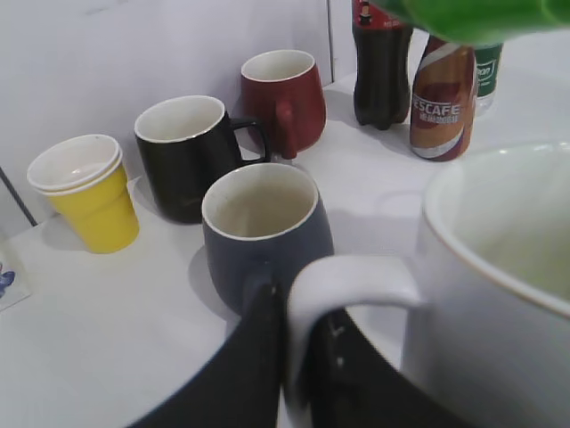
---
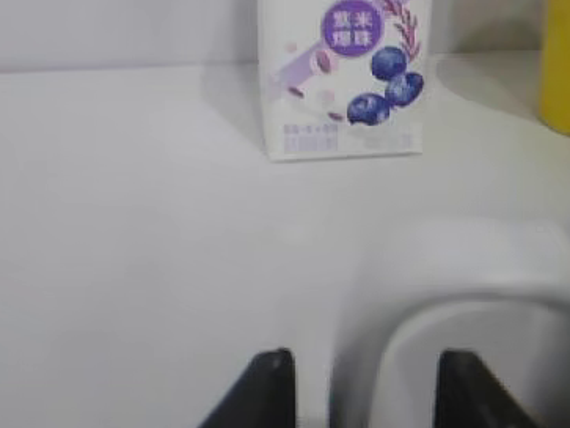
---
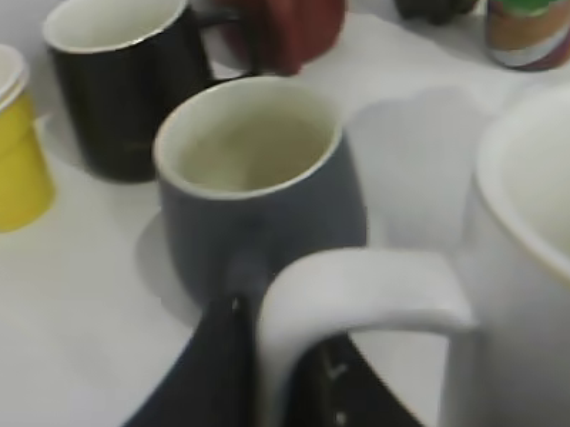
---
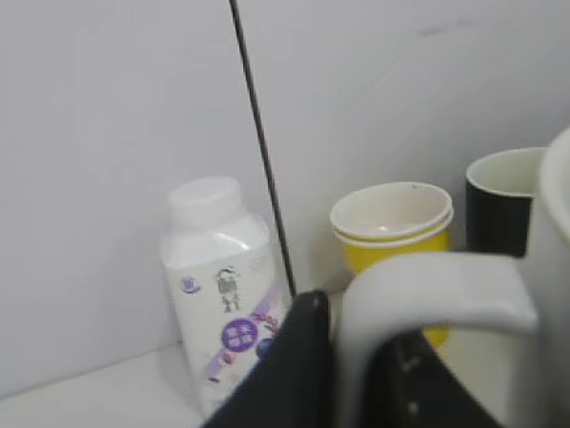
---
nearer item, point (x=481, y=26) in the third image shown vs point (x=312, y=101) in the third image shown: point (x=312, y=101) in the third image shown
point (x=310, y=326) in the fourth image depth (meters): 0.103
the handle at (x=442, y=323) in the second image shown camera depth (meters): 0.192
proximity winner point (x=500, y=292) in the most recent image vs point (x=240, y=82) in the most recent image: point (x=500, y=292) in the most recent image
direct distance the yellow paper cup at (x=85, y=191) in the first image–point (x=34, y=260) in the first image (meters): 0.107
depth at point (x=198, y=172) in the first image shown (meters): 0.374
